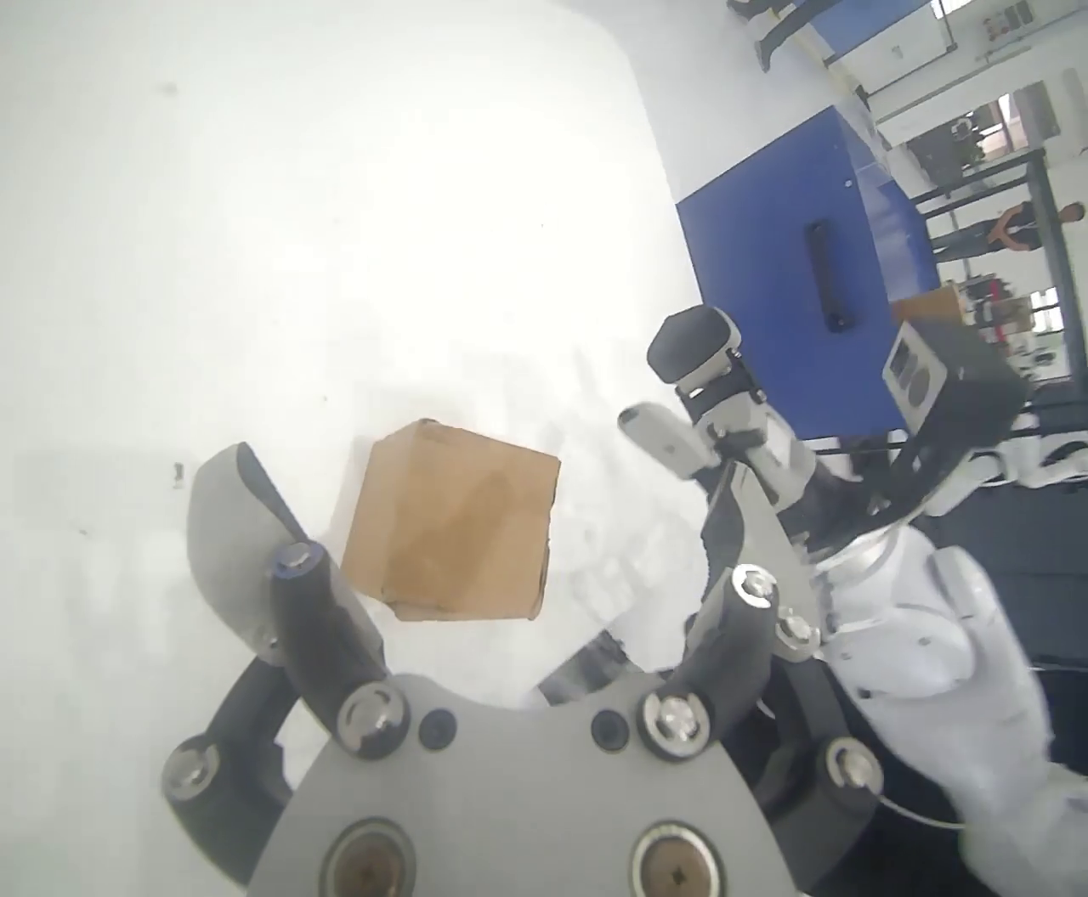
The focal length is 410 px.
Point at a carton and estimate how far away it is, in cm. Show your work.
Position in the image: (455, 522)
Edges: (433, 620), (475, 433)
Apparent size = √((475 - 433)² + (620 - 433)²) = 192 px
True size ≈ 8.4 cm
Distance = focal length × true size / apparent size = 410 × 8.4 / 192 = 17.9 cm
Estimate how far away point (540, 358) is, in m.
0.327
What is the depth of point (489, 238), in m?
0.313
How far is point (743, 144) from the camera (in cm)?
223.4
